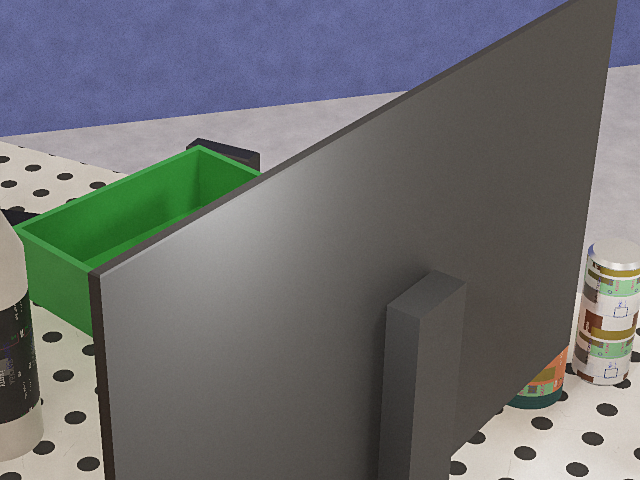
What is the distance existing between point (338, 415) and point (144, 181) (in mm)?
650

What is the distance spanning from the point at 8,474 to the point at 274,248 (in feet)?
1.65

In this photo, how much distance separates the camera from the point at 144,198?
1429 millimetres

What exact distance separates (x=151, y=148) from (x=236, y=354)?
3.02 metres

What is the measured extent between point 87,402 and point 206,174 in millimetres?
369

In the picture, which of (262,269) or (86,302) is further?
(86,302)

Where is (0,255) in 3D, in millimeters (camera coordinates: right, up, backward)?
(-251, -12, -1031)

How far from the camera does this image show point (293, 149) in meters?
3.69

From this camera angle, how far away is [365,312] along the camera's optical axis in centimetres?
81.1

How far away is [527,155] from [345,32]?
3009mm

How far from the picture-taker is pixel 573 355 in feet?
4.06

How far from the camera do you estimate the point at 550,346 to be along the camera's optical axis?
1092 millimetres

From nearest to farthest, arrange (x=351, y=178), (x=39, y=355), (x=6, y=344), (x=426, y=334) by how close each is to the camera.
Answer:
(x=351, y=178) → (x=426, y=334) → (x=6, y=344) → (x=39, y=355)

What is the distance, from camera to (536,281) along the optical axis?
40.19 inches

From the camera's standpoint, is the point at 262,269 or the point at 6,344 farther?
the point at 6,344

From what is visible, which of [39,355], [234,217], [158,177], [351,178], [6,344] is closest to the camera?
[234,217]

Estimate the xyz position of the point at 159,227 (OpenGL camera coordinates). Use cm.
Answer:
(-17.8, 1.4, -145.9)

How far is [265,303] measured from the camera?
2.346 ft

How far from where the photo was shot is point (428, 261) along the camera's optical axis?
858mm

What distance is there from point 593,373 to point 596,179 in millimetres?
2419

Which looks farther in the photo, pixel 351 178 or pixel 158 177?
pixel 158 177

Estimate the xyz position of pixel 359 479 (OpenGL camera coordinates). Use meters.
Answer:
(0.026, -0.161, -0.881)

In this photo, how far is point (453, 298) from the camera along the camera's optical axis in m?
0.84
